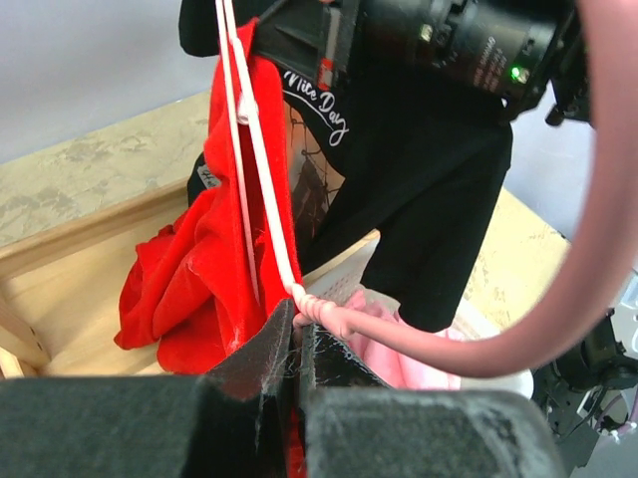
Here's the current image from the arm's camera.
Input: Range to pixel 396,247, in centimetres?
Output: Estimated at 36.9 centimetres.
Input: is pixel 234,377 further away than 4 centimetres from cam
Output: yes
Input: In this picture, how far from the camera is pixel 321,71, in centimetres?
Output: It's about 25.4 centimetres away.
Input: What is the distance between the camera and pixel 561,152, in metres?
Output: It's 0.713 metres away.
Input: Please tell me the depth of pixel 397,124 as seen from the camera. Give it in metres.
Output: It's roughly 0.323 metres from the lens.
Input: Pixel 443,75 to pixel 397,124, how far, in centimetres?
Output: That's roughly 8.8 centimetres.
